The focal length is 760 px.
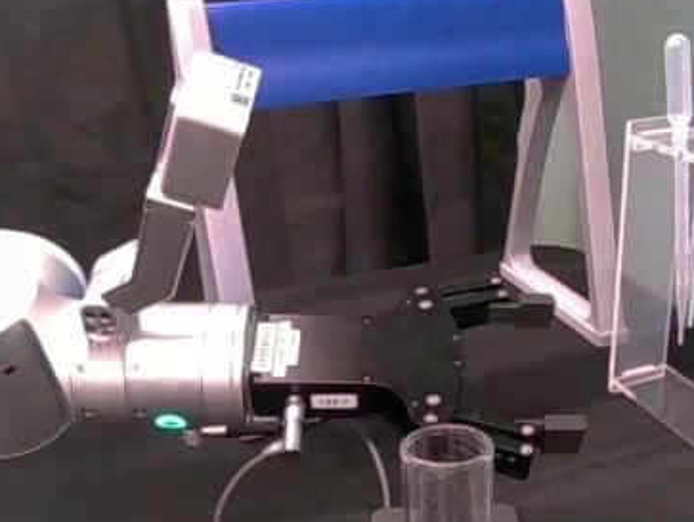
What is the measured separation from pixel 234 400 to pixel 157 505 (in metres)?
0.159

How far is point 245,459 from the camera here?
489 mm

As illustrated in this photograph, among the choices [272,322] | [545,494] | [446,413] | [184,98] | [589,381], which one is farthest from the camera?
[589,381]

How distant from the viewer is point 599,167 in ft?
1.844

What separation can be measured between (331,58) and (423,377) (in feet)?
0.826

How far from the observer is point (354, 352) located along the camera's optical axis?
0.343m

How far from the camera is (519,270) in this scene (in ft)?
2.315

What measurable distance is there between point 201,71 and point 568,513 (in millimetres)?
308

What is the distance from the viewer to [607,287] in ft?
1.871

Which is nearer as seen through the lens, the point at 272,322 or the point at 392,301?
the point at 272,322

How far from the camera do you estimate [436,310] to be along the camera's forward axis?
1.197 feet

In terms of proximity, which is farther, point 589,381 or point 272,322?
point 589,381

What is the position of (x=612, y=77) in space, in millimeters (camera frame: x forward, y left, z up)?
(1134, -410, 283)

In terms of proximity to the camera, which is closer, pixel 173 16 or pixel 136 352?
pixel 136 352

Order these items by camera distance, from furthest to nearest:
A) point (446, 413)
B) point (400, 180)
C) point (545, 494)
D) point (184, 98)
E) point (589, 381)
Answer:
point (400, 180) > point (589, 381) > point (545, 494) > point (446, 413) > point (184, 98)

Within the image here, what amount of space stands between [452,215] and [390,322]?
57.1 cm

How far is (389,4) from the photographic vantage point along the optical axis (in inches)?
19.89

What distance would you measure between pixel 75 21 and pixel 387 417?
3.016 ft

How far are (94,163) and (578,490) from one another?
911 mm

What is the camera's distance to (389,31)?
0.507 meters

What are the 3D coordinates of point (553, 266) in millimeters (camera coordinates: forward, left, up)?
(728, -203, -6)

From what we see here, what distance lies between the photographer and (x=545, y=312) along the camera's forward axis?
379 millimetres

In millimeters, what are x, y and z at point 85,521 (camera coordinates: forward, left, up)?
(446, 151, -151)
